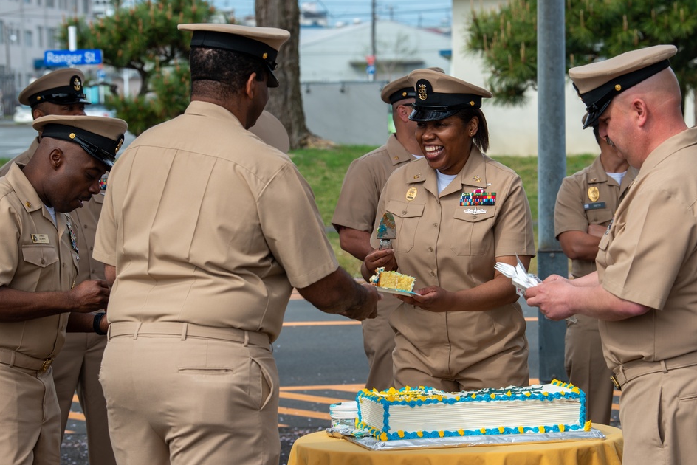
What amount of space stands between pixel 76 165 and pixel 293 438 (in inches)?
122

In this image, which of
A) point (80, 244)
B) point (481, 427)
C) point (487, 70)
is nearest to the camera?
point (481, 427)

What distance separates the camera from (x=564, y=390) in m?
4.08

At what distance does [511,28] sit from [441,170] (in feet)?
23.8

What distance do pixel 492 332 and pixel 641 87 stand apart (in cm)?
147

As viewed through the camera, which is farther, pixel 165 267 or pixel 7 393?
pixel 7 393

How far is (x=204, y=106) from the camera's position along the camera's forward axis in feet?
11.3

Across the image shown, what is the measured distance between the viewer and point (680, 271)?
3.44 m

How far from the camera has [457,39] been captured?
2338cm

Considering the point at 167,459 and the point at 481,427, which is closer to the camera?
the point at 167,459

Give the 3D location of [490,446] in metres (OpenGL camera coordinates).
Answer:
(0.56, -0.84, -3.86)

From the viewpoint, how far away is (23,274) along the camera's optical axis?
166 inches

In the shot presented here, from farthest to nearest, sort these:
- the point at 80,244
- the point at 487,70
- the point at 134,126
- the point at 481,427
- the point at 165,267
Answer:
the point at 134,126 → the point at 487,70 → the point at 80,244 → the point at 481,427 → the point at 165,267

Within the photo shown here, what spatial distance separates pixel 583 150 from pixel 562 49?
15725 millimetres

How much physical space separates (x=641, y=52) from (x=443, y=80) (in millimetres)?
1252

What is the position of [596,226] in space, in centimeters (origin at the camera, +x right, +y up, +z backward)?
(147, 4, -581)

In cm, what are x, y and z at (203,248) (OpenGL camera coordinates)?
(-48, -5, -323)

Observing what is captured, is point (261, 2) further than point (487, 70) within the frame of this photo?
Yes

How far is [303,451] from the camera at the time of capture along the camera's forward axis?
13.2 feet

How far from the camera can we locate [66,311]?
14.1ft

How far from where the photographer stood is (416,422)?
3958 millimetres

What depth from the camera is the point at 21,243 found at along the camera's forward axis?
13.7 ft

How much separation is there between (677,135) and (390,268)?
1.68 metres
